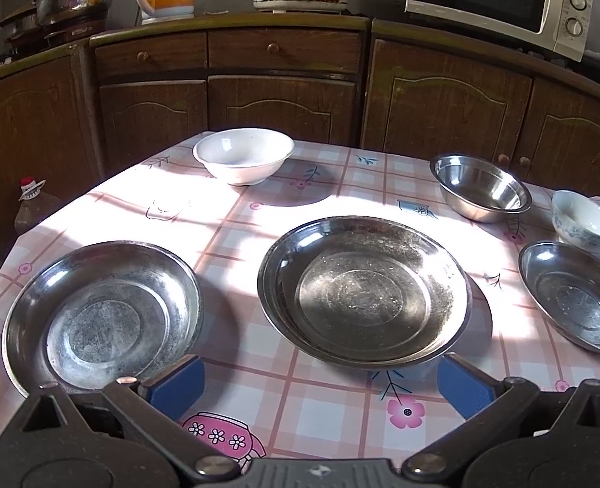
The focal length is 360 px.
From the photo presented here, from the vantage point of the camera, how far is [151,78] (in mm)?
852

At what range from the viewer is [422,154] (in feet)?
2.687

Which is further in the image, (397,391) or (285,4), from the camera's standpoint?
(285,4)

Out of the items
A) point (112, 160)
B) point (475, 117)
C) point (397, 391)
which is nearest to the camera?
point (397, 391)

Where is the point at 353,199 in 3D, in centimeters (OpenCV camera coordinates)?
(7.7, -6.5, 52.0)

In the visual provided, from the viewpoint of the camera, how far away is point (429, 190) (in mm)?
558

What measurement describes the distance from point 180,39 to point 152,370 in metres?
0.821

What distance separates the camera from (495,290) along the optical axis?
0.378 meters

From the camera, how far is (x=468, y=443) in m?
0.060

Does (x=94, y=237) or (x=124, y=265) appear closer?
(x=124, y=265)

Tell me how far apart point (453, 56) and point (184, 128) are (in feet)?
2.277

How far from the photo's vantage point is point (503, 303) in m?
0.362

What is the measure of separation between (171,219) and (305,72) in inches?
20.45

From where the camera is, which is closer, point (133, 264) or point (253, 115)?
point (133, 264)

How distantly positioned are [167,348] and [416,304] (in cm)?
25.2

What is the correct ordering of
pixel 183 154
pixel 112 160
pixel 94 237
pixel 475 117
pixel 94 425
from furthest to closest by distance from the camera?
1. pixel 112 160
2. pixel 475 117
3. pixel 183 154
4. pixel 94 237
5. pixel 94 425

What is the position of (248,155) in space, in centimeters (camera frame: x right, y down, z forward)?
(-8.7, -14.8, 58.7)

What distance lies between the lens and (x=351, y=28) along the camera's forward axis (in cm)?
69.4

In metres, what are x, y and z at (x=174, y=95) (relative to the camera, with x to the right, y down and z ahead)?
(-0.335, -0.400, 0.865)

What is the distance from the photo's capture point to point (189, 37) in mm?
773

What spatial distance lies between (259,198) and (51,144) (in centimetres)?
83.4

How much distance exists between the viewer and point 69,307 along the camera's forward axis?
329mm

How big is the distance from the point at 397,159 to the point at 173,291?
0.472 m
